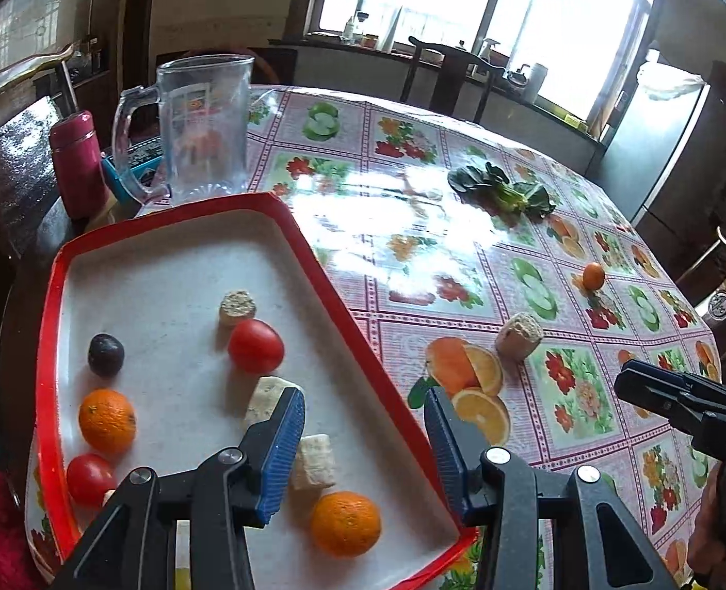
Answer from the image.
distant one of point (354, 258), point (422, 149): Point (422, 149)
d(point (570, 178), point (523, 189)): 22.5 cm
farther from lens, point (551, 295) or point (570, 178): Point (570, 178)
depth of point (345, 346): 20.0 cm
